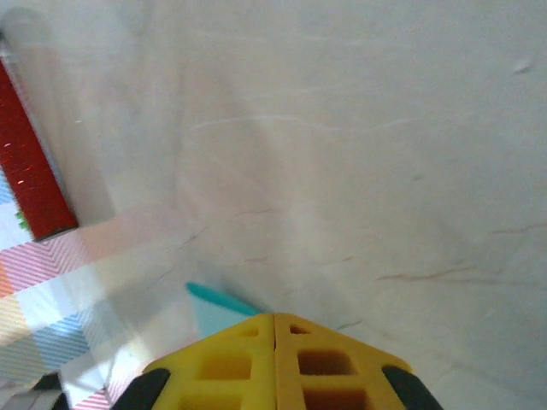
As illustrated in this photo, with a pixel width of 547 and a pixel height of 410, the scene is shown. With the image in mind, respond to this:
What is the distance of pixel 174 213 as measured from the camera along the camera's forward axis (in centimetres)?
15.2

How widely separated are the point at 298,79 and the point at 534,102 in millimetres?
46

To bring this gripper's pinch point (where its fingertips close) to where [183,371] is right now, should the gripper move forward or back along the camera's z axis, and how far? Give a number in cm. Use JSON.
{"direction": "back", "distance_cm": 2.9}

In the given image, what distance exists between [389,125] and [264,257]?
0.061m

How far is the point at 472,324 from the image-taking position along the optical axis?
2.58 inches

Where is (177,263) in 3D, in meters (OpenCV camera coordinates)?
(-0.047, 0.029, 0.169)

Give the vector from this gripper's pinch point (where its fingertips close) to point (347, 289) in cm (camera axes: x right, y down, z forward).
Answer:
(1.9, -1.3, -0.5)

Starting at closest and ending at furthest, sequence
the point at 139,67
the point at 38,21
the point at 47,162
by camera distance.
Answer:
the point at 139,67, the point at 38,21, the point at 47,162

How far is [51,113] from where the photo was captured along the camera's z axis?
0.884 ft

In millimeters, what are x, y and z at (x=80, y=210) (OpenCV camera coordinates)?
(-172, 4, 303)

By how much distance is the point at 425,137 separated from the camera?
61mm

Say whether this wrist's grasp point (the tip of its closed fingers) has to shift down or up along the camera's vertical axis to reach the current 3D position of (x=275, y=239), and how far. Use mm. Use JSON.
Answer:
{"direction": "up", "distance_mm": 25}

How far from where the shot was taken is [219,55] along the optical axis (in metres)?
0.096

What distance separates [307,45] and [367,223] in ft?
0.137

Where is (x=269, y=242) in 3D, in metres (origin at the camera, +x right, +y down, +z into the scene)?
(0.000, 0.011, 0.106)

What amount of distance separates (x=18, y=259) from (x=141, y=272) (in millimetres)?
613

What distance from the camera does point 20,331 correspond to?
64.9 cm

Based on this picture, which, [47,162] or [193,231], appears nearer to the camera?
[193,231]

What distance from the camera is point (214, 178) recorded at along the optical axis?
119 mm

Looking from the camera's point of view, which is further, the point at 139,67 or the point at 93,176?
the point at 93,176

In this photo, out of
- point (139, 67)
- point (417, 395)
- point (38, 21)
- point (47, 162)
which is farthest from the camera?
point (47, 162)

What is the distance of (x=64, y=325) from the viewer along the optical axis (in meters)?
0.691

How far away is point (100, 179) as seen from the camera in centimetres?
22.5

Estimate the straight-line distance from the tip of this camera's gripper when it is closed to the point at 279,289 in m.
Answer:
0.019

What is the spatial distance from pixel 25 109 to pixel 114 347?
0.924ft

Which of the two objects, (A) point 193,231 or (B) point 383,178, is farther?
(A) point 193,231

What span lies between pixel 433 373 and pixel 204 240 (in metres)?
0.093
